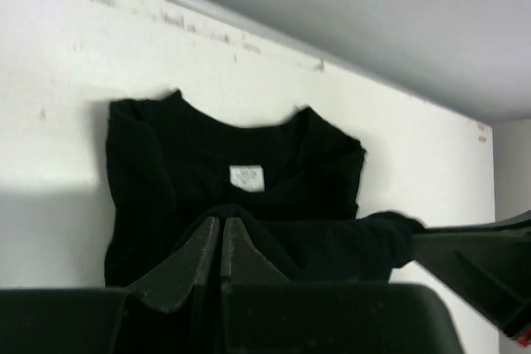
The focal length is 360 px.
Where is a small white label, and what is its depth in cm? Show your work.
Location: (246, 177)
Edge pixels: (247, 166), (247, 190)
Apparent size = 190 - 166 = 24 px
Actual size: about 1.9 cm
Distance = focal length * actual size / apparent size = 360 * 1.9 / 24 = 28.5 cm
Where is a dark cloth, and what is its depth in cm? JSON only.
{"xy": [172, 156], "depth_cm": 25.2}
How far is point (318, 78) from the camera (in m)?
0.350
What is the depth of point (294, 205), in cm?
31.3
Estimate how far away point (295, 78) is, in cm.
33.1
